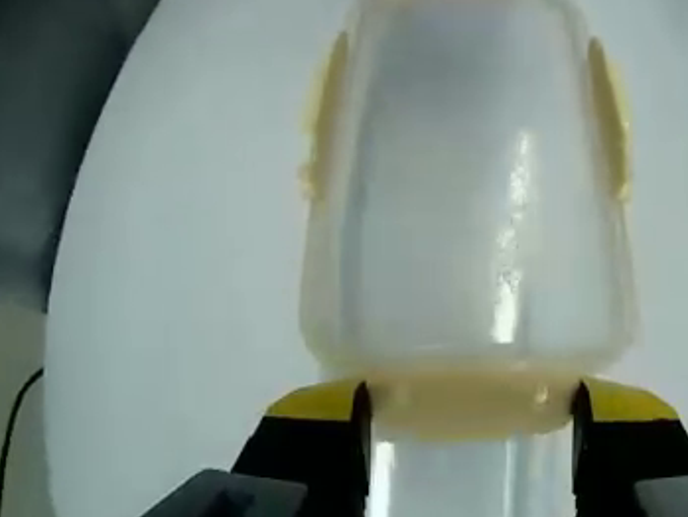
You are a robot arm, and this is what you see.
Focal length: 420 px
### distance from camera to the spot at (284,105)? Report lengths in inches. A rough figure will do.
It's about 11 inches away.

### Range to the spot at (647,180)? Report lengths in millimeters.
It's about 243 millimeters away.

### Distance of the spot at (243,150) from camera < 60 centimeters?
yes

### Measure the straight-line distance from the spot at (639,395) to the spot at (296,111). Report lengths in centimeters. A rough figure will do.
Around 27 centimeters, point to point.

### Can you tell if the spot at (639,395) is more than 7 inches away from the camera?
no

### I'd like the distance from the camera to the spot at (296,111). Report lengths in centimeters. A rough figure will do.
Its depth is about 28 centimeters.

